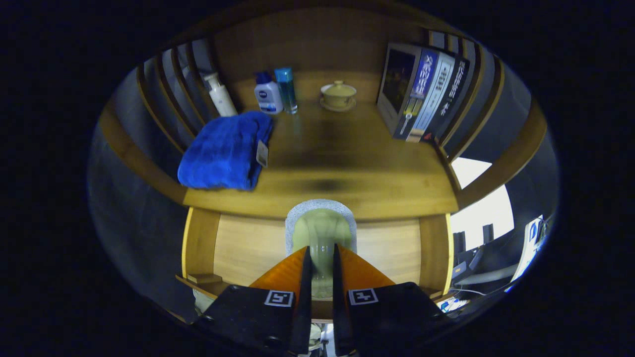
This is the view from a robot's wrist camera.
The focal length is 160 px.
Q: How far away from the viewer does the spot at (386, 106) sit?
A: Roughly 320 mm
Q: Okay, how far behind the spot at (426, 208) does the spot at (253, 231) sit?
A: Roughly 96 mm
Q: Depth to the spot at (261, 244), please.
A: Roughly 307 mm
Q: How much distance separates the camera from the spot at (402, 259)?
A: Roughly 285 mm
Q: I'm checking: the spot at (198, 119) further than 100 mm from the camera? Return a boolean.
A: True
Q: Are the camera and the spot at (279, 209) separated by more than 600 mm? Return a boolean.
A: False
